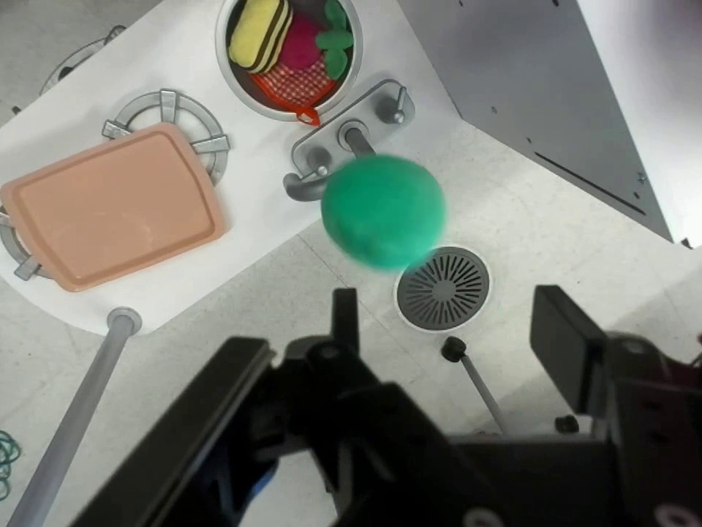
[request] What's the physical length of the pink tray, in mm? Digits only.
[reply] 227
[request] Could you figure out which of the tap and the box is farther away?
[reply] tap
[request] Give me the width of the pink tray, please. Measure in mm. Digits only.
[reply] 149
